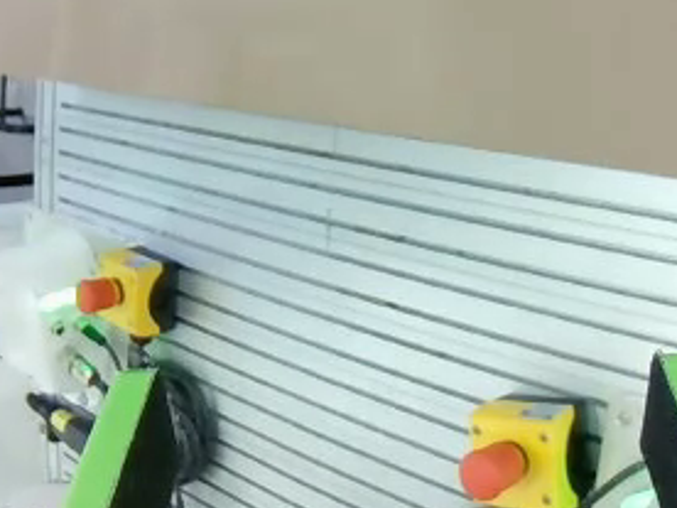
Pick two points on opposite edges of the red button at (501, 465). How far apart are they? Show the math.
True size ≈ 4.9 cm
Edges: (462, 485), (524, 454)
Size in pixels = sqrt((524 - 462)^2 + (485 - 454)^2) = 69 px
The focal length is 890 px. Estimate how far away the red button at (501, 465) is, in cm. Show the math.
Distance = focal length * true size / size in pixels = 890 * 4.9 / 69 = 63.2 cm
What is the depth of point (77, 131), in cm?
105.6
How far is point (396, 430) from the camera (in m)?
0.768
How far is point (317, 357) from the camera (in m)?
0.824
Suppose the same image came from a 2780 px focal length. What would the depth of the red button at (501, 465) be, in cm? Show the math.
Distance = focal length * true size / size in pixels = 2780 * 4.9 / 69 = 197.4 cm
